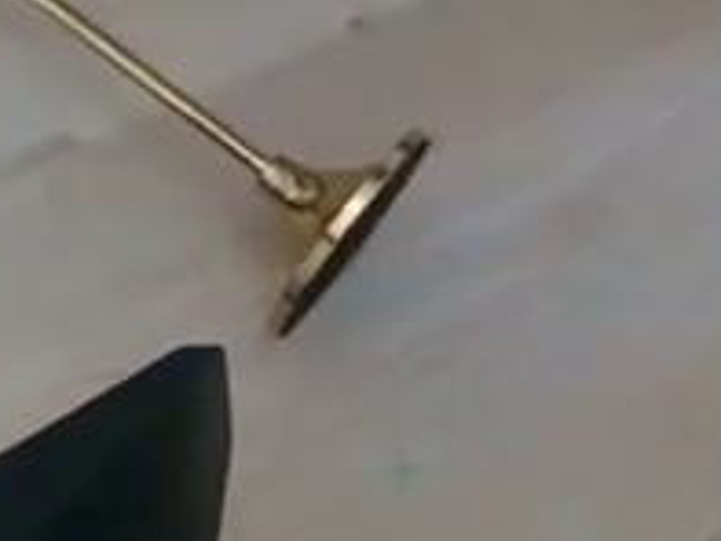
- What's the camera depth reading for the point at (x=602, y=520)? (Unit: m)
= 0.355
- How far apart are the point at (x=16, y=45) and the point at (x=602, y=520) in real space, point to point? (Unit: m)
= 0.223
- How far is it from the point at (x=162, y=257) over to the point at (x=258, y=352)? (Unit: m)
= 0.039
